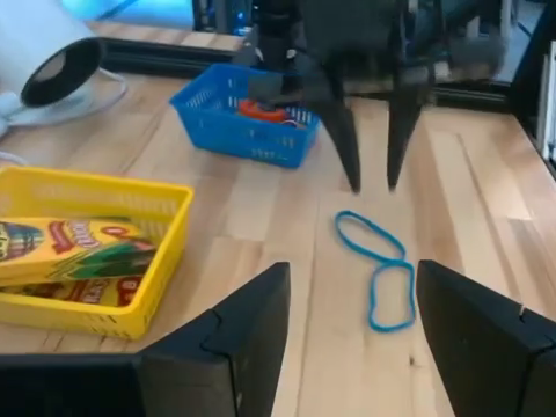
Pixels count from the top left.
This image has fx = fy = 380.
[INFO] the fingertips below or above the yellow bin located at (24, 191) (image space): Below
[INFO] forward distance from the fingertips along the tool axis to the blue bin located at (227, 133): 30.2 cm
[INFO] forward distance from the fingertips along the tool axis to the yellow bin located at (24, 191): 18.5 cm
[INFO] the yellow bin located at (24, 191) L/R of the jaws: Left
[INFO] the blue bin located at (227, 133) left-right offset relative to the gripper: Left: 11.3 cm
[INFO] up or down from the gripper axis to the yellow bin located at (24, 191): Down
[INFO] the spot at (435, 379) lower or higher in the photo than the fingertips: Lower
